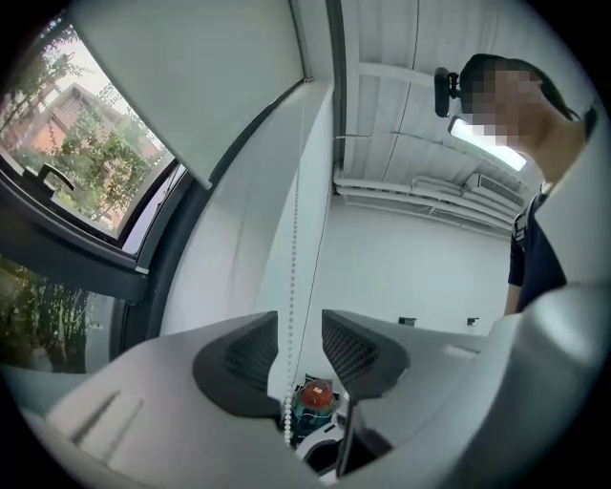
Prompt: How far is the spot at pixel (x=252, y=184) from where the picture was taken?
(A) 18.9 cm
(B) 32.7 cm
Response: (B)

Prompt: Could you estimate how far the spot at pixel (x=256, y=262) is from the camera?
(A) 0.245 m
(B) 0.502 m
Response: (A)

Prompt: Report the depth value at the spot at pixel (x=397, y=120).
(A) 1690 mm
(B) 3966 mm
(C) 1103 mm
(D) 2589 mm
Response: (C)

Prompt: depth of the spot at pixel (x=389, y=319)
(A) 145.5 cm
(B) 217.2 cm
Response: (A)

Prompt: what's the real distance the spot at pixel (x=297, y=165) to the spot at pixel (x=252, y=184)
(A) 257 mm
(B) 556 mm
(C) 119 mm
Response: (C)

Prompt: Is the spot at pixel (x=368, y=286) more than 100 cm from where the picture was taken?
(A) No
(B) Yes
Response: (B)

